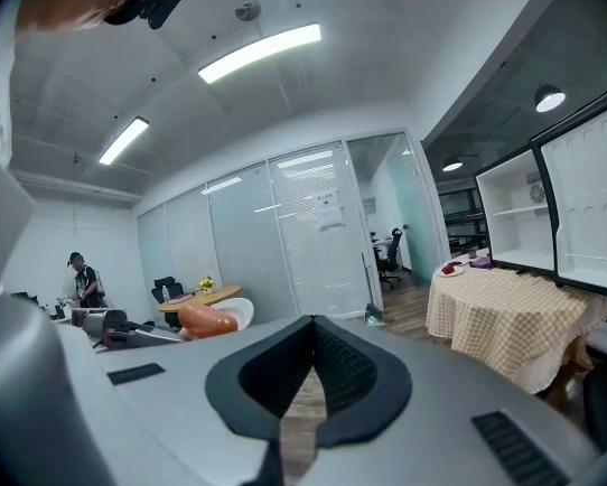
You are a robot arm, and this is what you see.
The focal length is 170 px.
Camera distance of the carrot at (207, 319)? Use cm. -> Somewhere near 18.3 centimetres.
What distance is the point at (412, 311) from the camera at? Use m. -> Depth: 1.587 metres.
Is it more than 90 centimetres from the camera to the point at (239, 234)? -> Yep.
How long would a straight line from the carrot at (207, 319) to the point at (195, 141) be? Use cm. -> My estimate is 317.0 centimetres.
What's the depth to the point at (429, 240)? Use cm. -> About 181.3 centimetres from the camera.
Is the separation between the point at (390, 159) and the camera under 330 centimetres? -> Yep.
